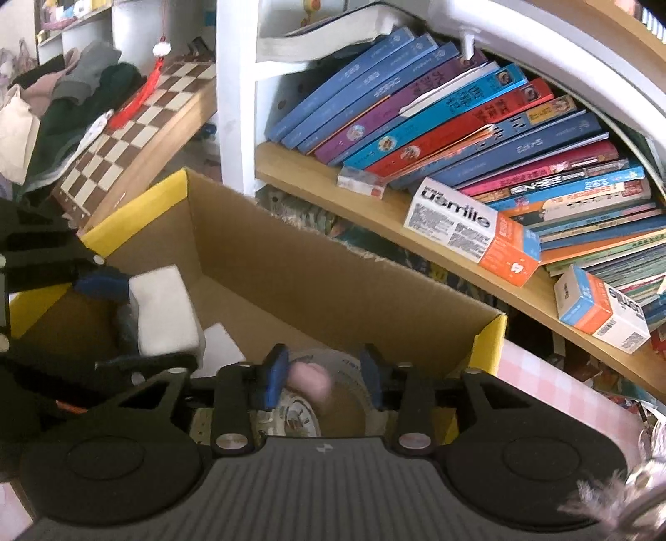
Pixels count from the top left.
farther item, the surface at (x=72, y=292) vs the surface at (x=493, y=403): The surface at (x=72, y=292)
real distance the surface at (x=557, y=339) to the surface at (x=358, y=15): 490 millimetres
the surface at (x=465, y=63) distance from lens: 220 millimetres
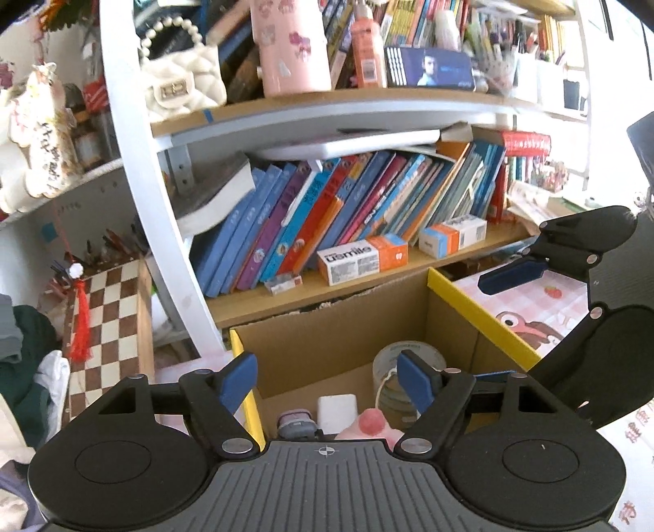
farther item, the surface at (x=270, y=325) vs the surface at (x=370, y=388): The surface at (x=370, y=388)
real distance the surface at (x=311, y=258) to the surface at (x=436, y=82): 353 millimetres
the surface at (x=251, y=154) distance from lens: 470 millimetres
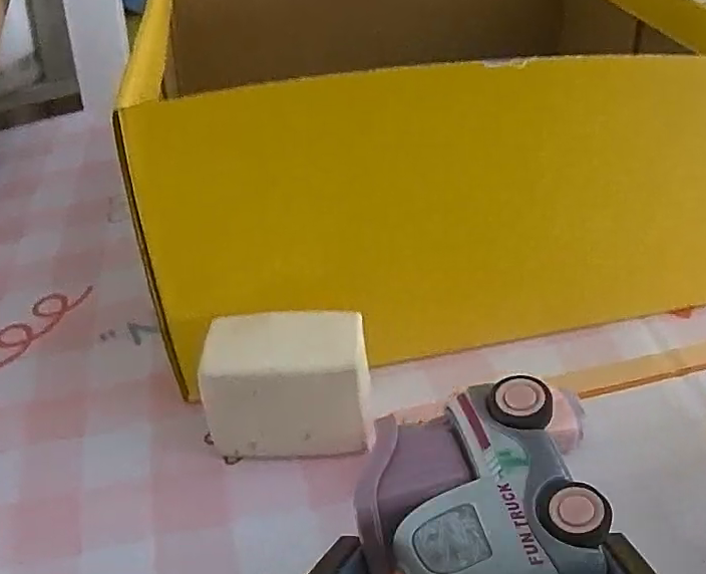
real distance the surface at (x=126, y=565) to the surface at (x=283, y=300): 102 millimetres
the surface at (x=264, y=390) distance from lens: 233 millimetres
